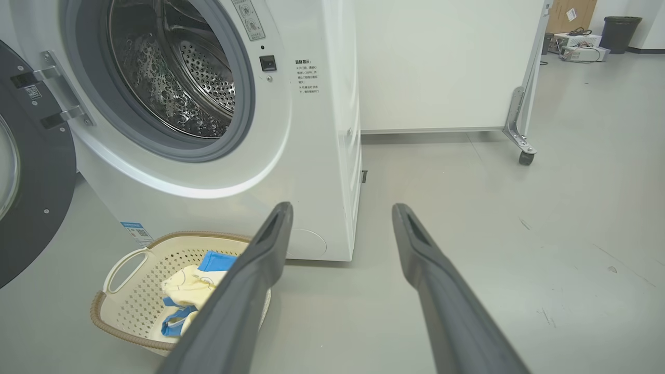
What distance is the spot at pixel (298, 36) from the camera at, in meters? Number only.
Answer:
0.297
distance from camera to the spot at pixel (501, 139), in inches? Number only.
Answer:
37.5
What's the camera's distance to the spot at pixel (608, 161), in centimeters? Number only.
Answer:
77.7
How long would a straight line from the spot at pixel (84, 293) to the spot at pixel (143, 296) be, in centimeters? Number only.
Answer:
24.9
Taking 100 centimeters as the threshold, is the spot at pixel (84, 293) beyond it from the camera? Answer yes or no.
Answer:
No.
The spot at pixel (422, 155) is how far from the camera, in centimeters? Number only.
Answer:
92.1
